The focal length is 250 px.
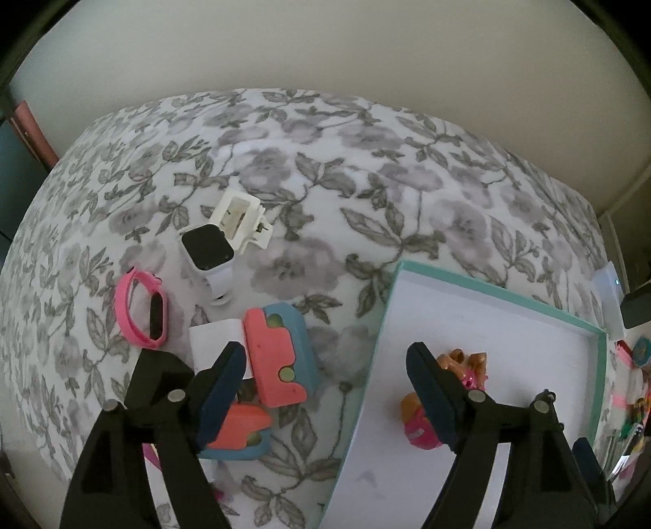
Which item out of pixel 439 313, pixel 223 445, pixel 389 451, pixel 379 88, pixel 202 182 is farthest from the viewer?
pixel 379 88

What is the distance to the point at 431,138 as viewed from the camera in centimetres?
27.0

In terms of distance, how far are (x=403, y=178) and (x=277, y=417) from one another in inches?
9.87

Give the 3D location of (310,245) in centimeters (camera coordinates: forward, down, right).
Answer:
(20.9, -2.9, -1.2)

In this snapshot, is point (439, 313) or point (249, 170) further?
point (249, 170)

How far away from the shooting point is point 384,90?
30.8cm

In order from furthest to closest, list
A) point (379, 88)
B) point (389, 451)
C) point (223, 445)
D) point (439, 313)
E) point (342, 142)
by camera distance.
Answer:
1. point (379, 88)
2. point (342, 142)
3. point (439, 313)
4. point (389, 451)
5. point (223, 445)

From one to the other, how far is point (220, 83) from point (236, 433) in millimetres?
535

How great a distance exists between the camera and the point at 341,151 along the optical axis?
25.3 cm

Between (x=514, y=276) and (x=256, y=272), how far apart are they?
0.818 feet

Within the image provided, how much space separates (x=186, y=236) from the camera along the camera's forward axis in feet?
0.523

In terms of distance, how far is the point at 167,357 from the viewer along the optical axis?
0.152 m

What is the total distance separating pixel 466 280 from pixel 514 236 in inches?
4.53

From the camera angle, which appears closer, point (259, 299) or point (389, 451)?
point (389, 451)

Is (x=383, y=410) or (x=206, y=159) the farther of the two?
(x=206, y=159)

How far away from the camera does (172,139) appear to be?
280 millimetres

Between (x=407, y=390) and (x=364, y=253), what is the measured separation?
11.4cm

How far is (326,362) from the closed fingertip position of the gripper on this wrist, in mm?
52

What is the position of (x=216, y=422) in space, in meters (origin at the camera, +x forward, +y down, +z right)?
(0.072, 0.050, -0.038)

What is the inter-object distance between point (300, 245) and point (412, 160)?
0.547 ft

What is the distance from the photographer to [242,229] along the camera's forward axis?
7.58 inches

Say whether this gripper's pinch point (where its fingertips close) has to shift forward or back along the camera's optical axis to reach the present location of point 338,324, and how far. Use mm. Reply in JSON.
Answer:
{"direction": "forward", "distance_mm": 55}

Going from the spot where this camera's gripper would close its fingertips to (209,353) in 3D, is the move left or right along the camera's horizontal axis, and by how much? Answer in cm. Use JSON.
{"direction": "left", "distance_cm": 7.7}

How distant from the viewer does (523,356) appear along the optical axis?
0.168 m

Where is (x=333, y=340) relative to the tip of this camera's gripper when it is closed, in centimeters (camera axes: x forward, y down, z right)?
(5.1, 1.0, 0.7)

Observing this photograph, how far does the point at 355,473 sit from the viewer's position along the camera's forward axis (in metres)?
0.141

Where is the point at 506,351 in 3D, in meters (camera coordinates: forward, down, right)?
(0.171, 0.063, 0.161)
